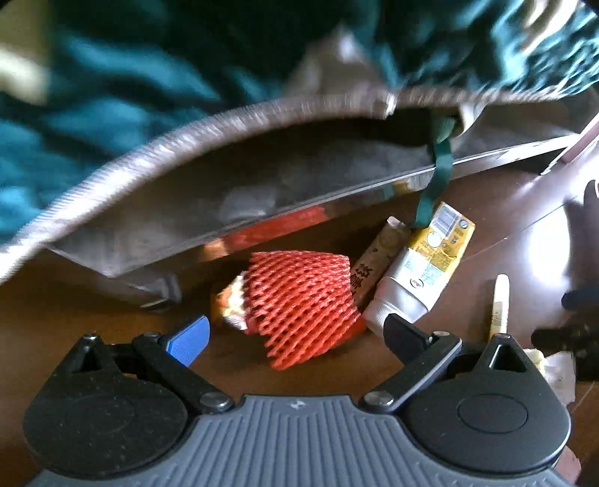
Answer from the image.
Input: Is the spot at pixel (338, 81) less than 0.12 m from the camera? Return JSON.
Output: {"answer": true}
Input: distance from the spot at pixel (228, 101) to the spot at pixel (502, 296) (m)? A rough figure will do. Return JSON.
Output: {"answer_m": 0.28}
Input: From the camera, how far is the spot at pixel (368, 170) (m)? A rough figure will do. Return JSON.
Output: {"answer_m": 0.16}
